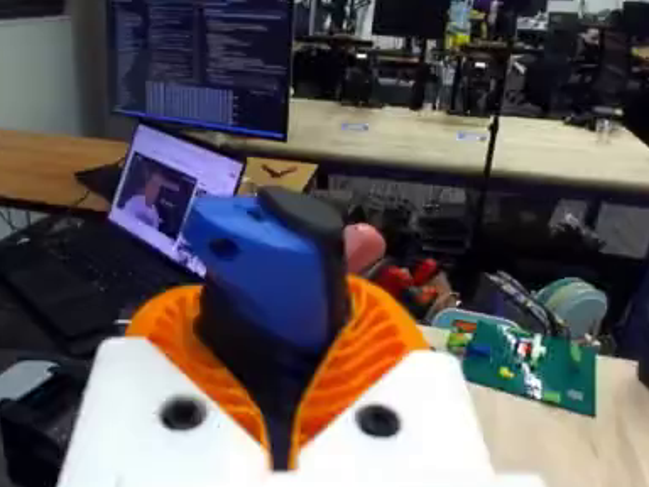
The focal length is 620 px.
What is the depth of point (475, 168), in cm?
203.1
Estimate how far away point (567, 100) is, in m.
4.987
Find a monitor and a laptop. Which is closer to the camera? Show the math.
Monitor: pixel (201, 41), depth ≈ 159.2 cm
Laptop: pixel (81, 273), depth ≈ 101.0 cm
Comparison: 101.0 < 159.2
Answer: laptop
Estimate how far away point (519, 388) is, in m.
0.765
